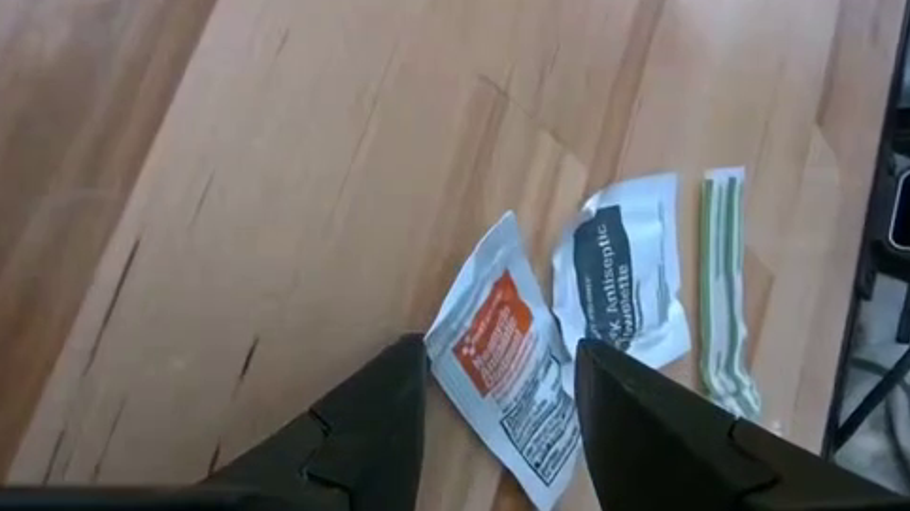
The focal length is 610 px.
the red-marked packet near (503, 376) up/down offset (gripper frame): down 9 millimetres
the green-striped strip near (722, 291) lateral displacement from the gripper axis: right 77 millimetres
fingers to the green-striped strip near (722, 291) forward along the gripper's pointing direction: 82 millimetres
